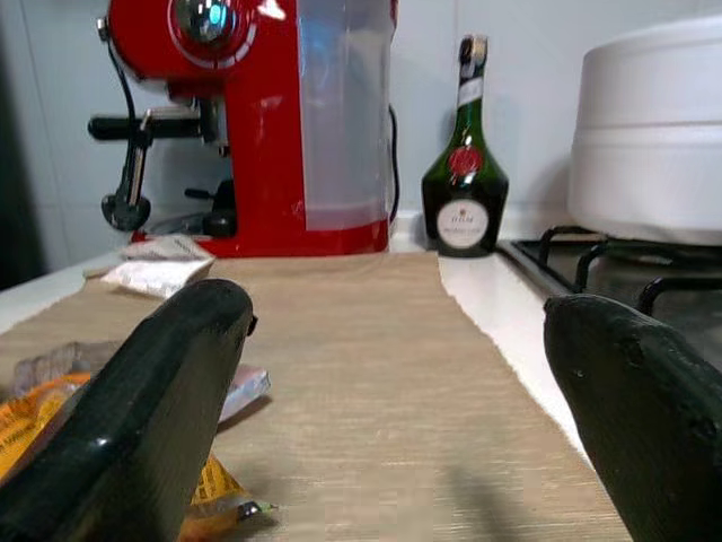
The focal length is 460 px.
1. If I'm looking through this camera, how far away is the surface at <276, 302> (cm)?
35.5 cm.
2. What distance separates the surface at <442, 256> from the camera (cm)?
51.4 cm.
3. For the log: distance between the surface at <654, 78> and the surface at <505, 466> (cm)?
33.8 cm.
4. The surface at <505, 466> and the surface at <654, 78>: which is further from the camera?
The surface at <654, 78>.
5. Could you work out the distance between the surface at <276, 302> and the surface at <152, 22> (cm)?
25.8 cm.
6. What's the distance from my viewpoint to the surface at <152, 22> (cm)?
38.1 cm.
